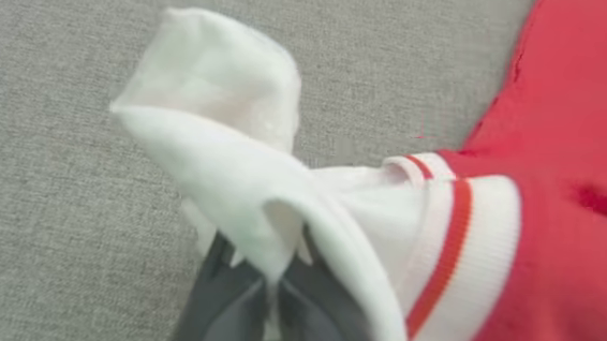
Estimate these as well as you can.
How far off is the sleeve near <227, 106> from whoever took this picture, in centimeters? The distance between the lens and the sleeve near <227, 106> is 9.1 centimeters.
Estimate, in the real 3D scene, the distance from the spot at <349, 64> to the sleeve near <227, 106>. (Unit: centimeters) Measured point to point, the spot at <349, 64> and the sleeve near <227, 106> are 14.6 centimeters apart.
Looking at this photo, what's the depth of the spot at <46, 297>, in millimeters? Looking through the camera, the spot at <46, 297> is about 137 millimeters away.
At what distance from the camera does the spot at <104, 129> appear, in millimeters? The range from the camera to the spot at <104, 129> is 175 millimeters.
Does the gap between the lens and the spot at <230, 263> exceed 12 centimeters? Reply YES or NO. NO.
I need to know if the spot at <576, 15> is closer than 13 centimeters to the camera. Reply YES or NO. NO.
